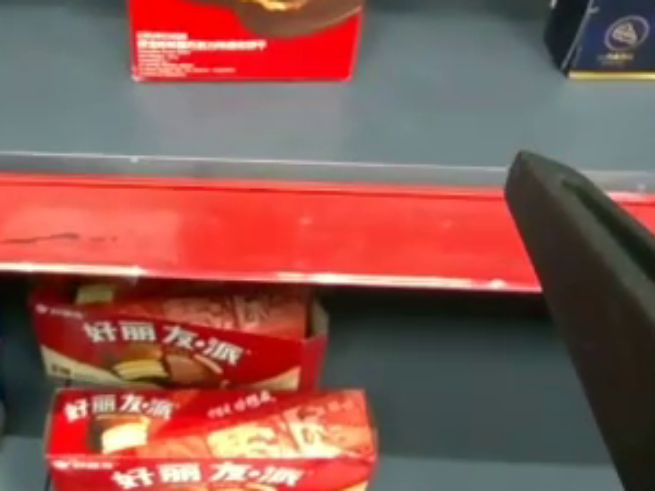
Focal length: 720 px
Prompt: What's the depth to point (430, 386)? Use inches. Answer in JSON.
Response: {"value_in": 26.9}

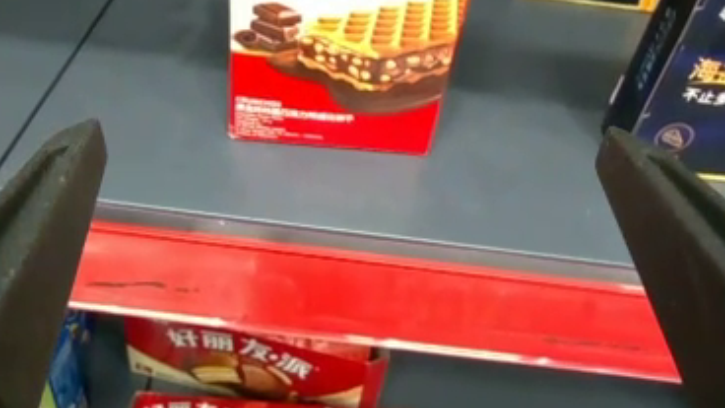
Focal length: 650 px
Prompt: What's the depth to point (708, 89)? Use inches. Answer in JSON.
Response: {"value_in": 11.6}

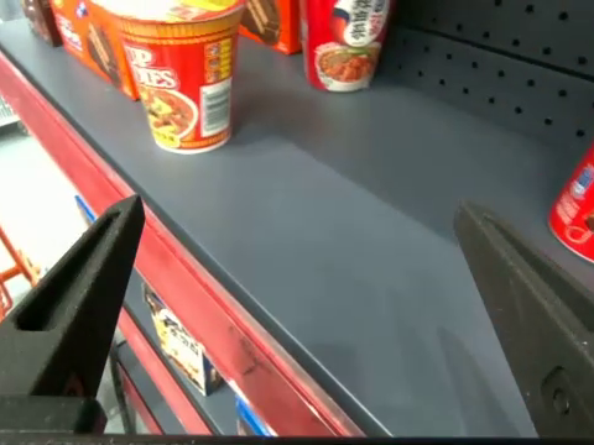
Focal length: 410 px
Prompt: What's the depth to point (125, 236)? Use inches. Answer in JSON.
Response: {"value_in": 4.1}

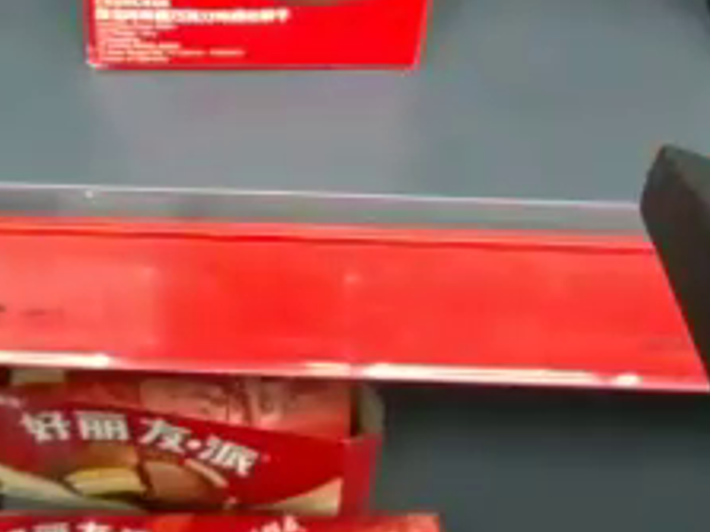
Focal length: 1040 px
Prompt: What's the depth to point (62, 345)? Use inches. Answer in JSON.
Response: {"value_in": 10.4}

